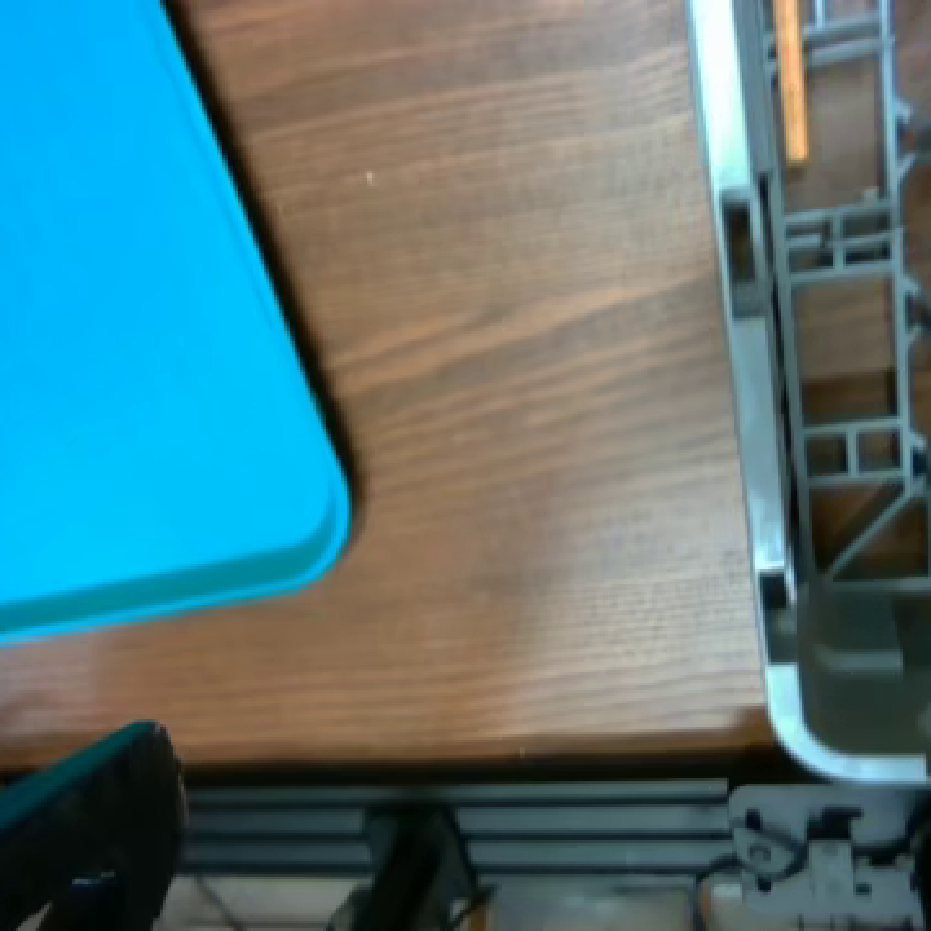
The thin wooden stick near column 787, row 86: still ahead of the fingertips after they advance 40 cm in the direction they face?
No.
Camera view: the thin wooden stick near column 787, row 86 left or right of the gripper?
right
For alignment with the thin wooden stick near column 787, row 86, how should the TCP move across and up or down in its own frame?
6.0 cm right and 6.9 cm up.
